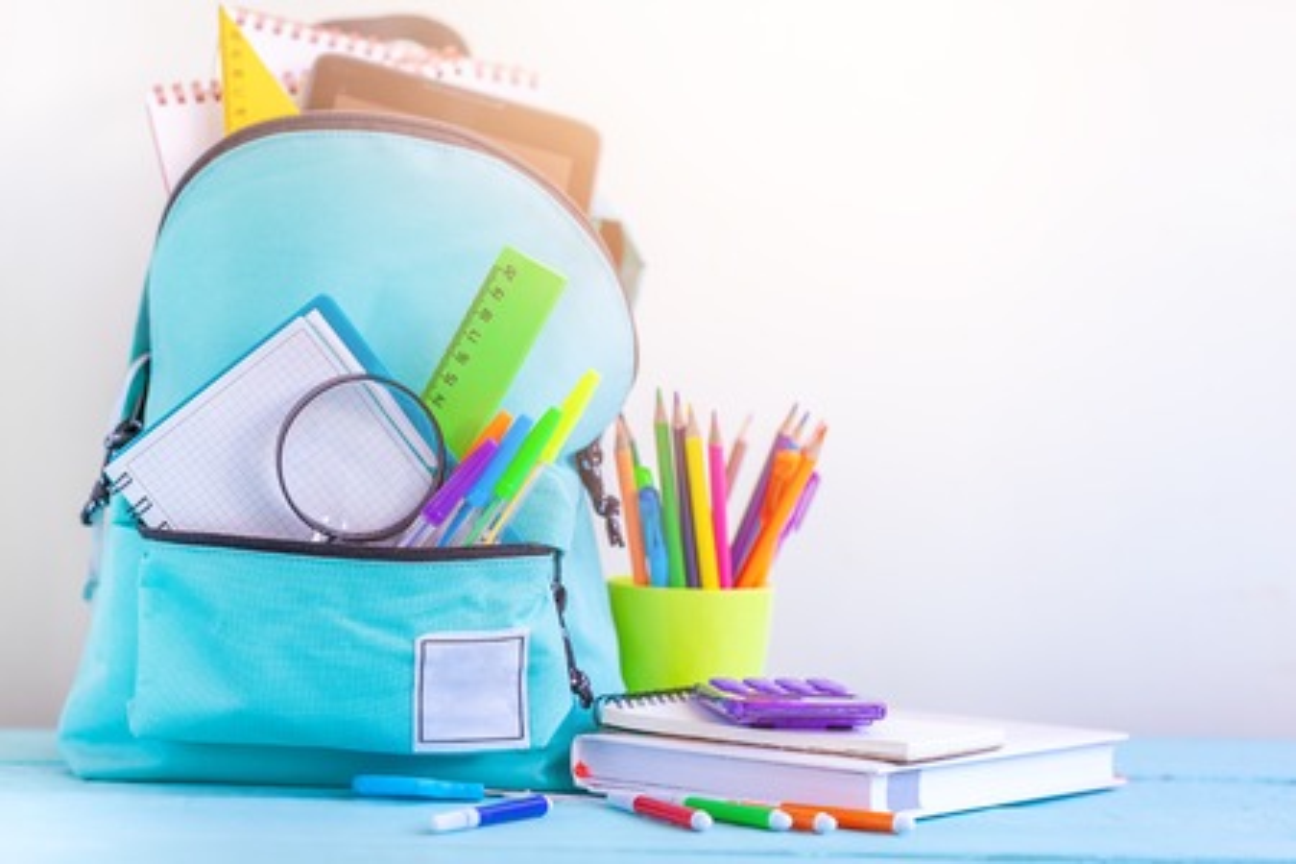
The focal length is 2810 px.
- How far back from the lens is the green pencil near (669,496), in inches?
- 56.1 in
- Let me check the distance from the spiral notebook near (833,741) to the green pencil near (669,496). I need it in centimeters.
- 22.3 cm
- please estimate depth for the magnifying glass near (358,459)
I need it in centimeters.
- 127.5 cm
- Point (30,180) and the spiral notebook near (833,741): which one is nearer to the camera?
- the spiral notebook near (833,741)
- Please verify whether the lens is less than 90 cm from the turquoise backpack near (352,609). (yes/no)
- no
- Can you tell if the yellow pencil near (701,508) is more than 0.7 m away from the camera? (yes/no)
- yes
